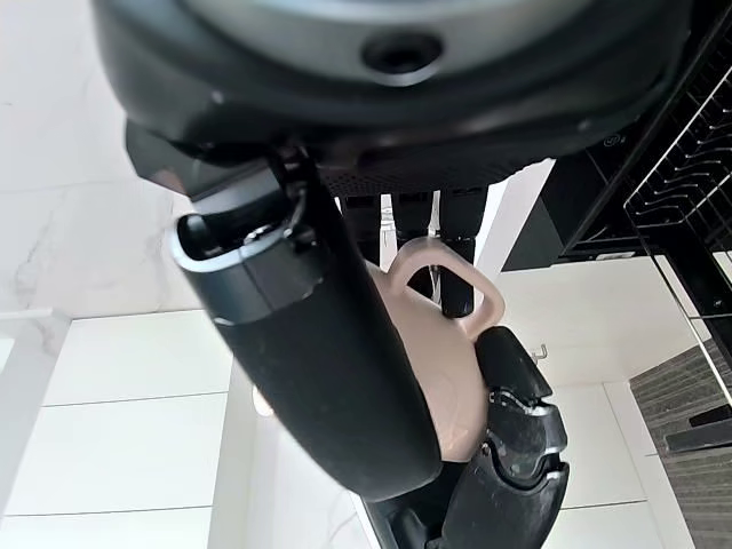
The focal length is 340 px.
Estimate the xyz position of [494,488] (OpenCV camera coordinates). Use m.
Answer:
(0.060, 0.094, 0.159)

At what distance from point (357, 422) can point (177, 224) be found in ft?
0.182

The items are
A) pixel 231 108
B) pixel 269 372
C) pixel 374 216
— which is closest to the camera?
pixel 231 108

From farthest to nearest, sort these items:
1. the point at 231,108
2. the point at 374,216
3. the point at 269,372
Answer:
the point at 374,216, the point at 269,372, the point at 231,108

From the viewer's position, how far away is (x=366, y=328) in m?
0.073

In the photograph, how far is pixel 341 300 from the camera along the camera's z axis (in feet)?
0.224

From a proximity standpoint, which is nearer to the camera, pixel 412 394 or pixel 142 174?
pixel 142 174

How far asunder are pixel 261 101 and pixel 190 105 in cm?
1.0

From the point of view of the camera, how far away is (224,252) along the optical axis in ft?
0.204

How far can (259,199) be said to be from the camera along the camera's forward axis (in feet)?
0.198

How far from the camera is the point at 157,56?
0.142 ft

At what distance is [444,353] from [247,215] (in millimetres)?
120

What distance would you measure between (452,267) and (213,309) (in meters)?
0.104

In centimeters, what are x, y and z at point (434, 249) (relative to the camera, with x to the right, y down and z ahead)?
(2.9, -1.5, 14.3)

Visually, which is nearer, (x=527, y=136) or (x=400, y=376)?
(x=527, y=136)

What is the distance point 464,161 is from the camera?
62 mm

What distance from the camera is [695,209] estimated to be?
1.730 feet

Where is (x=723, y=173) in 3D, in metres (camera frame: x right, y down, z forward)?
(0.496, -0.156, 0.469)

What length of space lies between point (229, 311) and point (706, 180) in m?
0.684

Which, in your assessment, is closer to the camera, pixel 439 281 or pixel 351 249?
pixel 351 249

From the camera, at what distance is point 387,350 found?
0.077 metres

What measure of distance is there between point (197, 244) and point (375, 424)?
0.179 ft

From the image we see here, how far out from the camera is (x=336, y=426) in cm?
7.8
